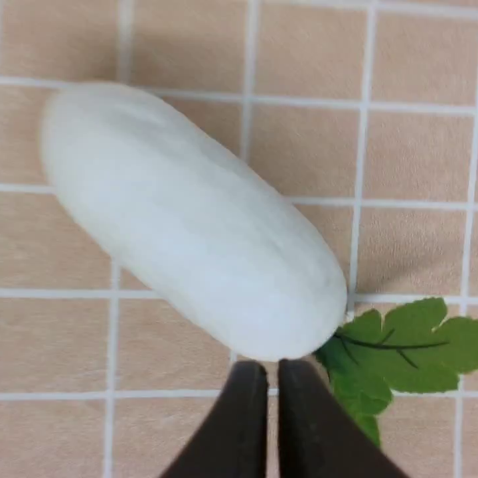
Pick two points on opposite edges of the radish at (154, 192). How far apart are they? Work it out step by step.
True size ≈ 12.3 cm
Opposite edges: (45, 107), (333, 332)
Size in pixels = √((333 - 45)² + (332 - 107)²) = 365 px
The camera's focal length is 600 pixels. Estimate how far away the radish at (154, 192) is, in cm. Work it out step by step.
Depth = focal length × true size / size in pixels = 600 × 12.3 / 365 = 20.2 cm
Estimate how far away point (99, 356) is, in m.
0.237
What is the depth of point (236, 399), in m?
0.097
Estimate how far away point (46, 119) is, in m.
0.200
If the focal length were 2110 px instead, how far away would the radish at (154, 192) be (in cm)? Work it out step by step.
Depth = focal length × true size / size in pixels = 2110 × 12.3 / 365 = 71.1 cm
